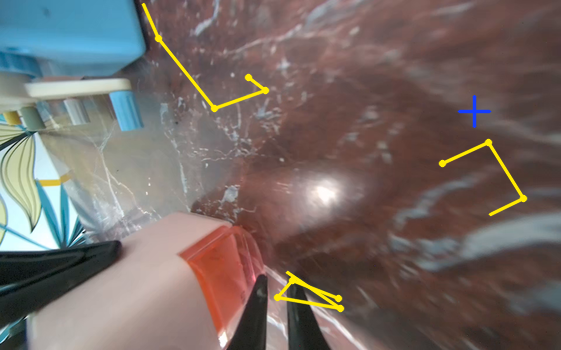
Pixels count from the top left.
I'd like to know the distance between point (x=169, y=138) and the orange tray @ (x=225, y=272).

Around 8 centimetres

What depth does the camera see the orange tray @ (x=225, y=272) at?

Around 10 centimetres

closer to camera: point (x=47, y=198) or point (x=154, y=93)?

Point (x=154, y=93)

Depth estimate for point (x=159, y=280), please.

Around 8 centimetres

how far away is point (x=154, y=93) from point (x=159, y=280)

Around 10 centimetres

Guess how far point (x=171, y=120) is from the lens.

Around 12 centimetres

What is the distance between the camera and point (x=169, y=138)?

Around 13 centimetres

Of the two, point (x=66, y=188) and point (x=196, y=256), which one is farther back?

Point (x=66, y=188)

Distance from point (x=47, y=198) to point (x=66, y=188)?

Around 11 centimetres

